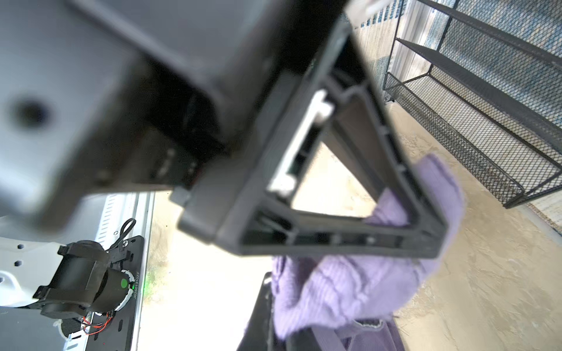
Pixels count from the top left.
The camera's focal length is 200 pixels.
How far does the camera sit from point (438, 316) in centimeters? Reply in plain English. Maybe 29.6 centimeters.
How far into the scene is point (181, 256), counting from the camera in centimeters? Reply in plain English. Maybe 40.7 centimeters.
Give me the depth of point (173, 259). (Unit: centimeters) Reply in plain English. Approximately 40.7 centimeters.
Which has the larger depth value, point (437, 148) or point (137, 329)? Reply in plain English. I'd go with point (437, 148).
